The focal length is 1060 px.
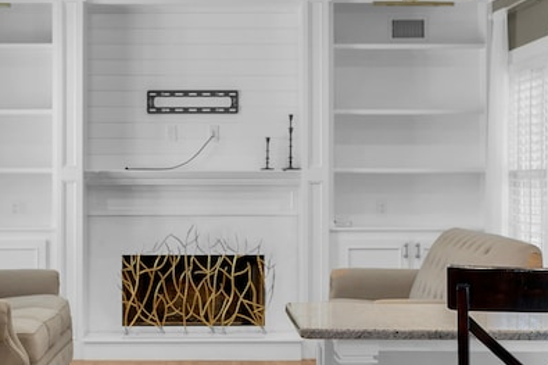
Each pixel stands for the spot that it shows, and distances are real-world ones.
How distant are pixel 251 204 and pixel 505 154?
182 cm

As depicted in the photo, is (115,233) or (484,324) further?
(115,233)

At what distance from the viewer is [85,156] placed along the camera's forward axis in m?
7.54

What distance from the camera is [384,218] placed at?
7914 mm

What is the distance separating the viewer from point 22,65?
775cm

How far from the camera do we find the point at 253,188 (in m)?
7.70

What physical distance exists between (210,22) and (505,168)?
2360 millimetres

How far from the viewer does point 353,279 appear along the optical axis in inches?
259

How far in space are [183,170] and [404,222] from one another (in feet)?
5.52

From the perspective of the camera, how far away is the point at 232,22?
779 cm

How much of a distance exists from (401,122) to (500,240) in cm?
254

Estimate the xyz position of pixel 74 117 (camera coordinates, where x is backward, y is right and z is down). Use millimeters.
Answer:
(-7394, -1410, -460)

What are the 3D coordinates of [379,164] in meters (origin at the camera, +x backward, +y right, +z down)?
(-7.92, 0.78, -0.13)

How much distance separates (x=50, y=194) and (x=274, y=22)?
2.09m

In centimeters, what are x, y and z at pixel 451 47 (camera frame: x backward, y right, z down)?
(-775, 129, -98)

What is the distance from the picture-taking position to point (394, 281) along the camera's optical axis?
21.6ft

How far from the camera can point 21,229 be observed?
24.3ft

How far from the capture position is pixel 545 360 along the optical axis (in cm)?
321

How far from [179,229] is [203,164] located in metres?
0.51

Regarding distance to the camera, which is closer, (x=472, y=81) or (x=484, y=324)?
(x=484, y=324)
